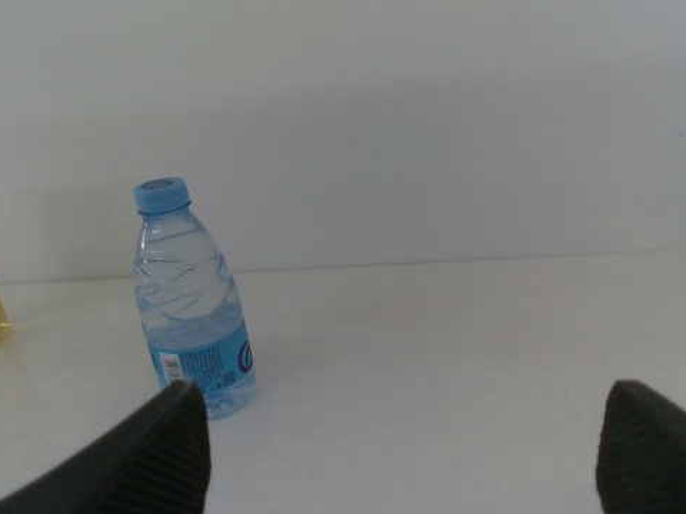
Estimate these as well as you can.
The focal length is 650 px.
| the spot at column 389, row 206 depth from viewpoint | 0.629 m |
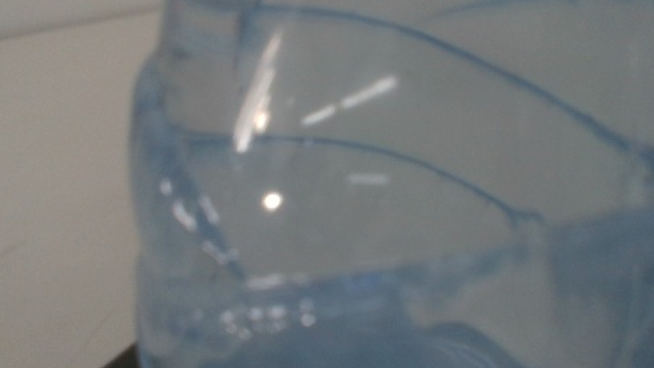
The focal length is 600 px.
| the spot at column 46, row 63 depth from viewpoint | 0.280 m |
